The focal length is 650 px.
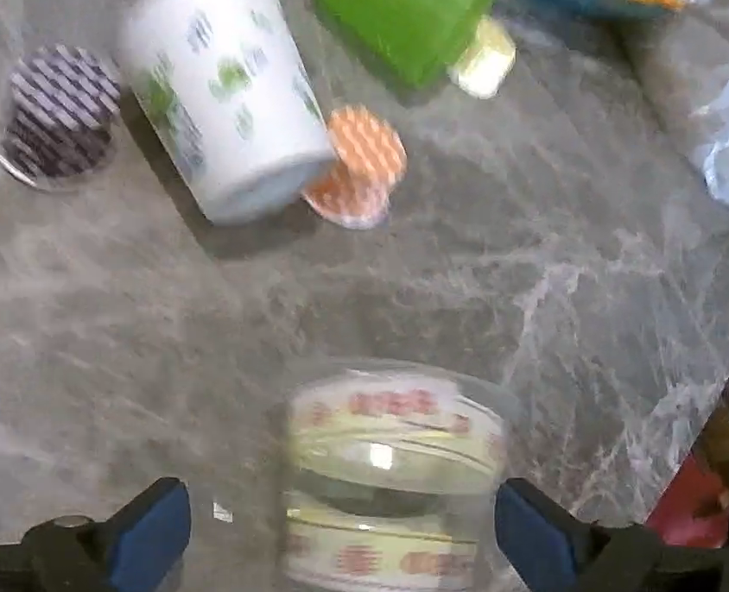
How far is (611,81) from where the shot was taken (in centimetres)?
51.0

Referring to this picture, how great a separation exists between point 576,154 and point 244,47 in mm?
278

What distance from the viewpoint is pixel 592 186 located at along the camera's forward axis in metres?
0.406

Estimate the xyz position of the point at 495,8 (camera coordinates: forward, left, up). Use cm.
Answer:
(45.5, -10.1, 22.2)

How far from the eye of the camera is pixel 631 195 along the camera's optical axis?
43.3cm

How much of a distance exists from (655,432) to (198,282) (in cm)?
26.1

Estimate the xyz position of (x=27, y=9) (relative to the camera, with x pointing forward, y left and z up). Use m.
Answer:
(0.238, 0.147, 0.130)

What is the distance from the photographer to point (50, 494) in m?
0.169

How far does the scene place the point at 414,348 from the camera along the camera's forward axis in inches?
10.50

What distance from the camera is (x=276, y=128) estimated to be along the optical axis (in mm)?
206

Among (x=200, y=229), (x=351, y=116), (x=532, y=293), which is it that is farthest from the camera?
(x=532, y=293)

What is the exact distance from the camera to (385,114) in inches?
12.76

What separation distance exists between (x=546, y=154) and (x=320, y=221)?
0.190m

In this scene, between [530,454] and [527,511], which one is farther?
[530,454]

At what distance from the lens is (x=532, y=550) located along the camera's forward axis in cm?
11.8

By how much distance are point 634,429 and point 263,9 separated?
275mm

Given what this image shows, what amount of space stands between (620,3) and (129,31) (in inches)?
16.25

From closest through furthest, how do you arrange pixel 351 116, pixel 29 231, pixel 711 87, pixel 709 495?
1. pixel 29 231
2. pixel 351 116
3. pixel 711 87
4. pixel 709 495

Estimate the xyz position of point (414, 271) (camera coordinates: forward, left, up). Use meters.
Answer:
(0.286, -0.022, 0.011)

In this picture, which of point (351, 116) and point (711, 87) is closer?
point (351, 116)

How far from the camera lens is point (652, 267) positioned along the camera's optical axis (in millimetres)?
406

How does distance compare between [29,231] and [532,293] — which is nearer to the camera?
[29,231]

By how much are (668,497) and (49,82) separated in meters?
0.698
